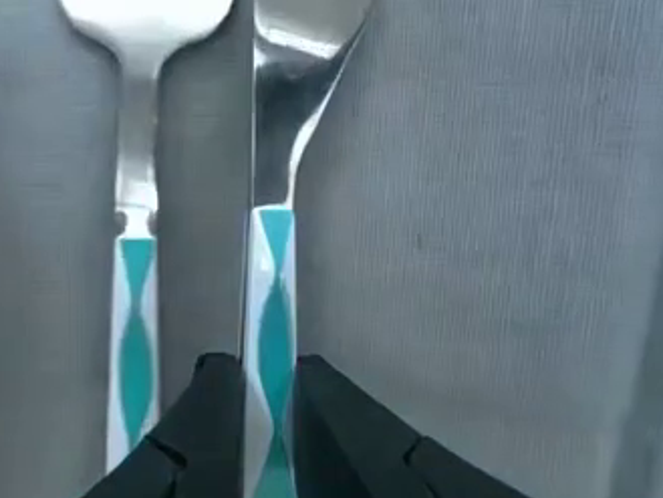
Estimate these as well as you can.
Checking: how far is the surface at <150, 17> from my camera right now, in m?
0.106 meters
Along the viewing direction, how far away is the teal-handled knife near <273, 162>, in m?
0.110 meters
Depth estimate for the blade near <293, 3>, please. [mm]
108 millimeters
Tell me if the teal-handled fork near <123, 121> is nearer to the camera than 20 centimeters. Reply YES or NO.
YES
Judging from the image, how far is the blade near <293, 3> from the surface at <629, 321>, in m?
0.079 meters
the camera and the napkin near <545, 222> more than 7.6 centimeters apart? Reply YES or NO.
YES
